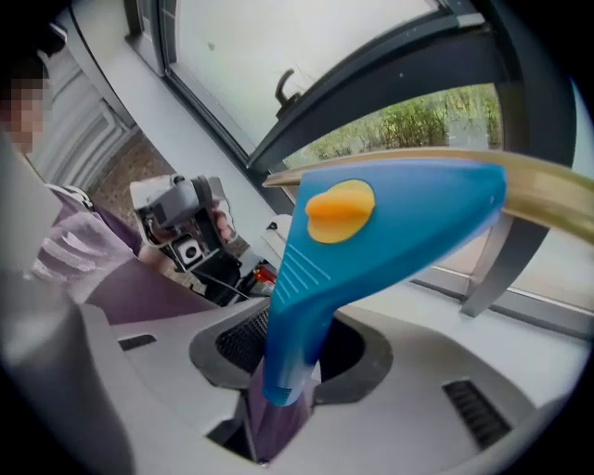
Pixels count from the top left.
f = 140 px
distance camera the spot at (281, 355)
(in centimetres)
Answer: 6.7 centimetres
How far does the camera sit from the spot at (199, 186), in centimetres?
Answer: 10.7 centimetres
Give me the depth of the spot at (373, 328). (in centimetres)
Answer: 5.4 centimetres
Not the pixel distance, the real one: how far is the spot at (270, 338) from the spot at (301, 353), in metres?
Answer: 0.020 metres
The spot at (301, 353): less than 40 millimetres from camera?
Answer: No
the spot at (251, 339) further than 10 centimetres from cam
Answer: No
